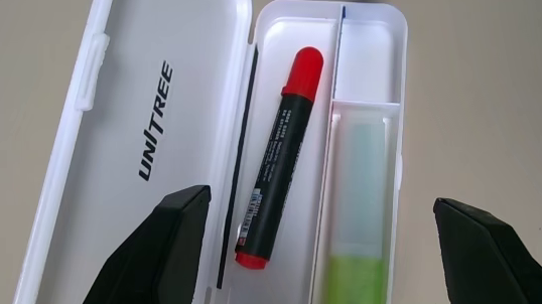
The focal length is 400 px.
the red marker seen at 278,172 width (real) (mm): 17
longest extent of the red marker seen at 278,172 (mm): 125
